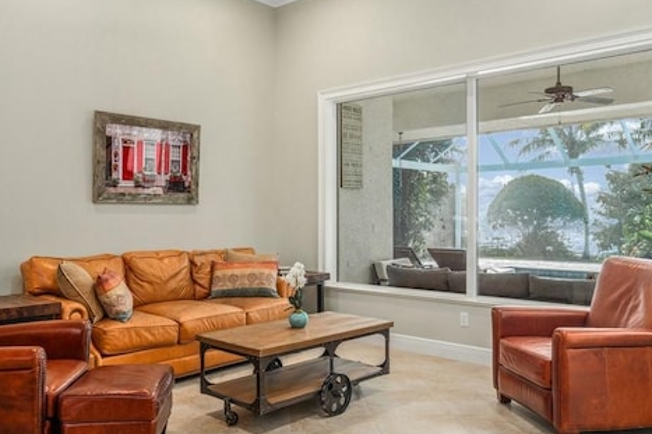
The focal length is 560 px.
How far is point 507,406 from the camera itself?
143 inches

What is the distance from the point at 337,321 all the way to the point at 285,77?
3.21m

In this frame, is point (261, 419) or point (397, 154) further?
point (397, 154)

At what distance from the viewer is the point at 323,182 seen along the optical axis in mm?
5810

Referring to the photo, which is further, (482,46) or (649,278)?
(482,46)

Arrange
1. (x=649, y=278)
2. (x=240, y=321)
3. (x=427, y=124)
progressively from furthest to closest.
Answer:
1. (x=427, y=124)
2. (x=240, y=321)
3. (x=649, y=278)

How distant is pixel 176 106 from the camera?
5261mm

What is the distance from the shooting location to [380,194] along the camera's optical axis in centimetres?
578

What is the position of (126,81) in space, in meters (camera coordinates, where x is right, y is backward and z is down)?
(-1.76, -4.87, -1.20)

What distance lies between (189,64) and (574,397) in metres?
4.29

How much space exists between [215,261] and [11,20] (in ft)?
8.35

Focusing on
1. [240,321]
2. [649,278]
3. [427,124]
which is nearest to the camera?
[649,278]

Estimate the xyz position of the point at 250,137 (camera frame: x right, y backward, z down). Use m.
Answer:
(-0.81, -5.97, -0.85)

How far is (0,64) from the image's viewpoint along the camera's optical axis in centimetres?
410

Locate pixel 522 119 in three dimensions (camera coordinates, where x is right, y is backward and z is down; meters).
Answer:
(1.67, -4.82, -0.83)

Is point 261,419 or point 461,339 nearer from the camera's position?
point 261,419

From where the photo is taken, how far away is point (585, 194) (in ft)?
14.7

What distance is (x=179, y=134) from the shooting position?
524 cm

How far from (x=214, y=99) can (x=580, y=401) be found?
4.18 m

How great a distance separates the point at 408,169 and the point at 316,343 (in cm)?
260

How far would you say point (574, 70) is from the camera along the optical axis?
14.8ft

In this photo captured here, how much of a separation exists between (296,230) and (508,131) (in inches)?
93.8

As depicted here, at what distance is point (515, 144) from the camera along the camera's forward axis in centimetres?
485
